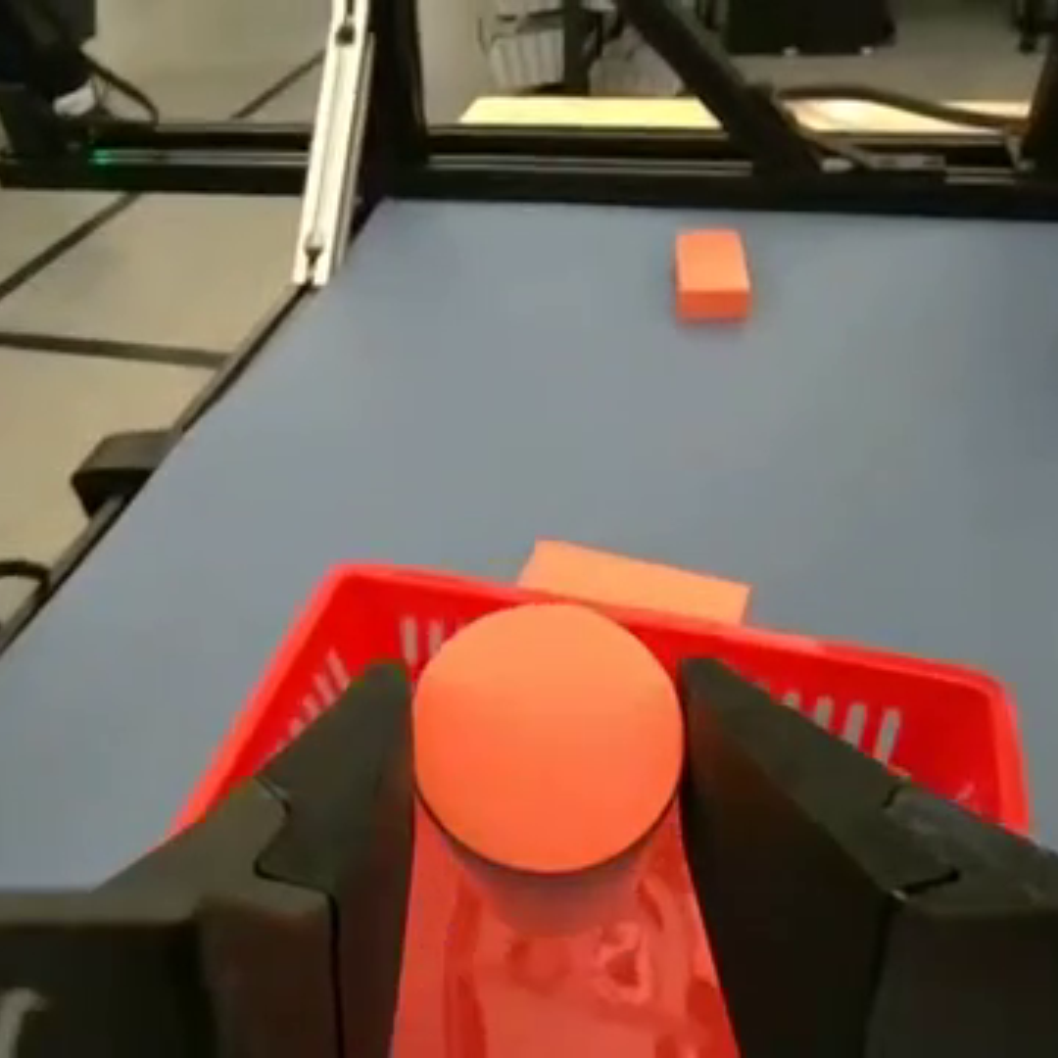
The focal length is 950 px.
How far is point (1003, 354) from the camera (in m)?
0.37
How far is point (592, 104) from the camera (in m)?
0.61
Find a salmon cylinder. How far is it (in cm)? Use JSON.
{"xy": [548, 709], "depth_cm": 9.2}
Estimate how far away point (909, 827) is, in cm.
6.5
